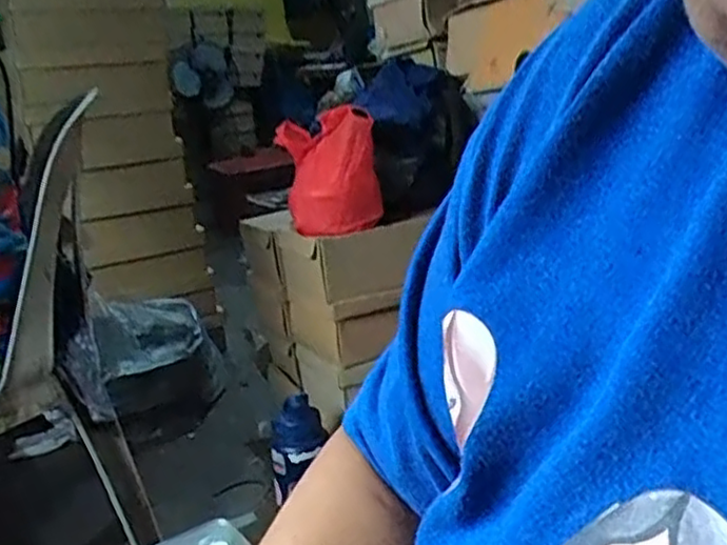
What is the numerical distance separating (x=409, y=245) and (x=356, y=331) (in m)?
0.180

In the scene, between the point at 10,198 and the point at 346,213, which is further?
the point at 346,213

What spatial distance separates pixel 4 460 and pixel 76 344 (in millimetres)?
572

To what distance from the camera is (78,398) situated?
40.73 inches

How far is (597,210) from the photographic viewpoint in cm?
20.1

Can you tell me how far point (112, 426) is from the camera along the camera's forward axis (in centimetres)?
108.1

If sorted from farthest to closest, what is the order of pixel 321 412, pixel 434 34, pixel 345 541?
1. pixel 434 34
2. pixel 321 412
3. pixel 345 541

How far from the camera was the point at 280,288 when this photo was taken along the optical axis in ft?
4.136

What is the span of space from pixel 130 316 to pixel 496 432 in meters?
1.582

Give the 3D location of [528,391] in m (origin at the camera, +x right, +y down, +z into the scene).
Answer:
(0.044, 0.032, 0.196)

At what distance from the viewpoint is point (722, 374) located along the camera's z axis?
0.160 m

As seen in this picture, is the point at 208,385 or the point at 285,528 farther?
the point at 208,385

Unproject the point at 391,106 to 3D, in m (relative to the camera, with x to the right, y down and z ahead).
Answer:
(0.044, -0.262, 1.173)

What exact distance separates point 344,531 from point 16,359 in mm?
745

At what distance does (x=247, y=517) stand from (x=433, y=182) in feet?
2.193

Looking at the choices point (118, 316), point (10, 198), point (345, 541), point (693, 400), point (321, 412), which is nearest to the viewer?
point (693, 400)

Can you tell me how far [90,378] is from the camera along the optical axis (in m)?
1.053

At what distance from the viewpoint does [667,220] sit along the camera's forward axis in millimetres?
185

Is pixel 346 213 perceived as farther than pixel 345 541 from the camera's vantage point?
Yes

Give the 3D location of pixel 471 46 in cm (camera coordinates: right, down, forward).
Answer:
(16.7, -35.0, 115.0)

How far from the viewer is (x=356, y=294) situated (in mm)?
1145

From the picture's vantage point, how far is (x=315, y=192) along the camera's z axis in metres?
1.113

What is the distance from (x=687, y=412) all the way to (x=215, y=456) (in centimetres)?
148.8
